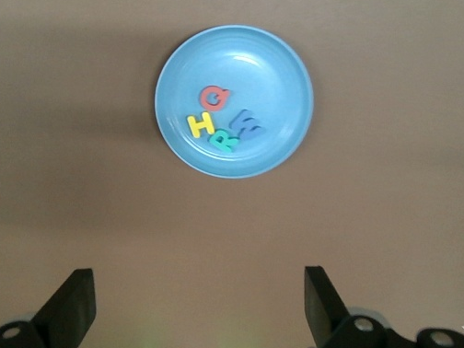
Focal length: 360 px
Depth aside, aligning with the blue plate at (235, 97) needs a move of 28 mm right and 83 mm up.
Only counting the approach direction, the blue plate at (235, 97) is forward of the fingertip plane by 310 mm.
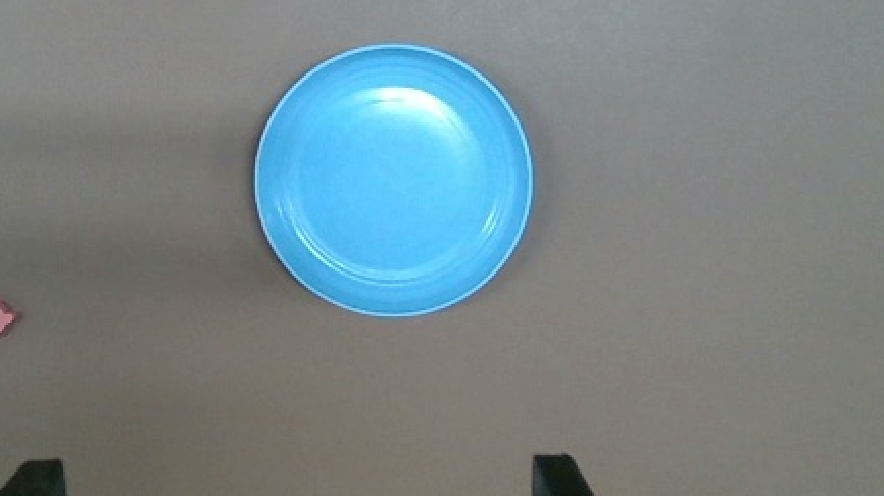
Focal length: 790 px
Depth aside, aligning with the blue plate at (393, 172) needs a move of 44 mm right and 17 mm up.
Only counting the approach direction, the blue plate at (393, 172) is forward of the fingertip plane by 421 mm.
